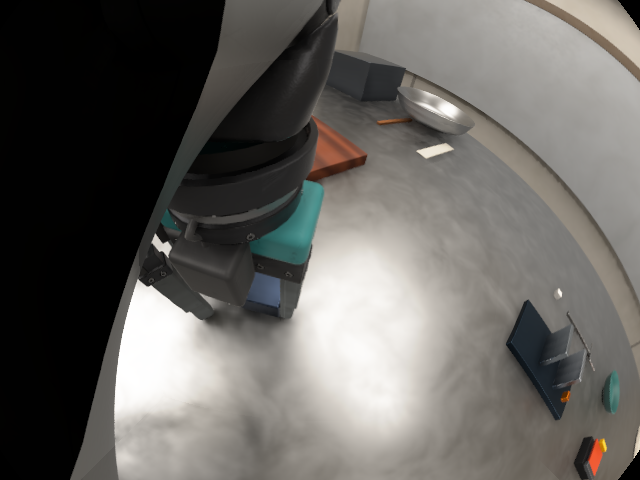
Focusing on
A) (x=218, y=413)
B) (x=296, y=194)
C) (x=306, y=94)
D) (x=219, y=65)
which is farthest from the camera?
(x=218, y=413)

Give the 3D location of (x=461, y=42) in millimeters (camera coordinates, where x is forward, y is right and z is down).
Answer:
(979, 1002, -1398)

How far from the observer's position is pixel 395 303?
241 mm

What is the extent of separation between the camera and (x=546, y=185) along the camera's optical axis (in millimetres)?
1032

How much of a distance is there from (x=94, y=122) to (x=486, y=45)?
1.918 meters

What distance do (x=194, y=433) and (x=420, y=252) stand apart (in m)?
0.331

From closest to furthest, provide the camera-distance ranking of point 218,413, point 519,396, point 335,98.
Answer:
point 218,413 < point 519,396 < point 335,98

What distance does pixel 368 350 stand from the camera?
8.13 inches

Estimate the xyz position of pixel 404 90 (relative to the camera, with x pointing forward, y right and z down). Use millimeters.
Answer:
(603, 273, -483)

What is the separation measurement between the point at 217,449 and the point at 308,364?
4.85 inches

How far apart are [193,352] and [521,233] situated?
59.2 centimetres

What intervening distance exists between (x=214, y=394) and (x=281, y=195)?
0.196m

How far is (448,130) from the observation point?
1.656 feet

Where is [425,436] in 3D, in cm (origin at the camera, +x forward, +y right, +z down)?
(15.3, 10.5, 19.6)

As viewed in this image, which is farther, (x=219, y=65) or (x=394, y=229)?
(x=394, y=229)

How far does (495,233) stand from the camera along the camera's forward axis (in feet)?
1.119

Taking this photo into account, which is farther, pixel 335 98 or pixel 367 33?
pixel 367 33

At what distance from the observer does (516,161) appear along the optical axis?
1.175m

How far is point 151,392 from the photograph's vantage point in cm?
14.4

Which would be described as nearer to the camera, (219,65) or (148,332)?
(219,65)

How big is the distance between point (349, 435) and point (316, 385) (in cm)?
5.9

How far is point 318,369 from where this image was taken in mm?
191

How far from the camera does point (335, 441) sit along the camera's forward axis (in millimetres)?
150
